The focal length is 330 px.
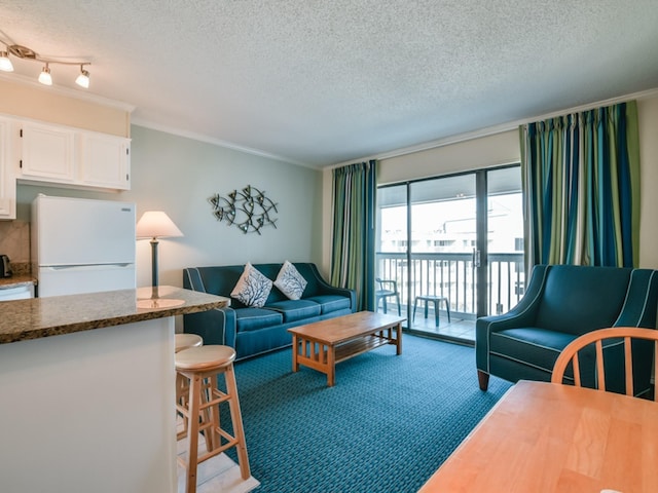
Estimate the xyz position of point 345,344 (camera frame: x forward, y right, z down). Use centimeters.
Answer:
(344, 18, 103)

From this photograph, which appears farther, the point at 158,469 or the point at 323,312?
the point at 323,312

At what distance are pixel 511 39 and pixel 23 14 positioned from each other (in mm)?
2915

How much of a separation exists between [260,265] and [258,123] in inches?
72.9

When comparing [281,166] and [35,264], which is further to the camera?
[281,166]

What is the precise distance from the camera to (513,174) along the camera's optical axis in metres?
3.71

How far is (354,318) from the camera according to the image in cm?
356

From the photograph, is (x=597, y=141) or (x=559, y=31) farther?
(x=597, y=141)

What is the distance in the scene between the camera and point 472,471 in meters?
0.66

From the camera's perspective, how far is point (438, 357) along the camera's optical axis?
11.4 feet

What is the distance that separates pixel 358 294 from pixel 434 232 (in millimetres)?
1394

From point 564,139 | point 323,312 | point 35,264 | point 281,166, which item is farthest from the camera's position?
point 281,166

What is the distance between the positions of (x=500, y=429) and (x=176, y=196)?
152 inches

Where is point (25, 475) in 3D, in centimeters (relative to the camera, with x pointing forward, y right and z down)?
(98, -91, 69)

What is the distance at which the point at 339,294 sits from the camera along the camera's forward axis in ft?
15.3

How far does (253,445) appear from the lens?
196 cm

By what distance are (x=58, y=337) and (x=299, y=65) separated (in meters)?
2.21

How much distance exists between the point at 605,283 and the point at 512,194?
4.59ft

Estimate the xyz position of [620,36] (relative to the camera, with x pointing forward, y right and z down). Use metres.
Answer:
(2.07, 1.84, -1.32)

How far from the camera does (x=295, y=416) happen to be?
229 centimetres

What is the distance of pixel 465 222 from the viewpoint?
13.6 feet

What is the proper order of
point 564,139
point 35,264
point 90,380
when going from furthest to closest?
point 564,139, point 35,264, point 90,380

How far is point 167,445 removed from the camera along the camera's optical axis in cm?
129
